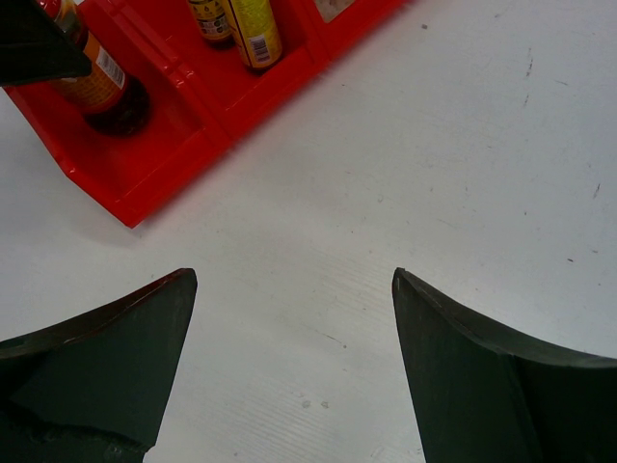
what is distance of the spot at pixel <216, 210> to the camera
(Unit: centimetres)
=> 35.7 cm, roughly.
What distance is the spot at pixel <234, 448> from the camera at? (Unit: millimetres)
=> I'd say 300 mm.
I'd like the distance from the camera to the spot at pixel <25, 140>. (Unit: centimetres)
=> The depth is 40.2 cm.
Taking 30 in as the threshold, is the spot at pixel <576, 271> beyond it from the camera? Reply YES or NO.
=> NO
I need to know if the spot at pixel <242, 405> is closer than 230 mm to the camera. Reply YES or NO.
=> NO
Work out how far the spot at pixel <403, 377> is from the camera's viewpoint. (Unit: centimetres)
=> 30.1 cm, roughly.
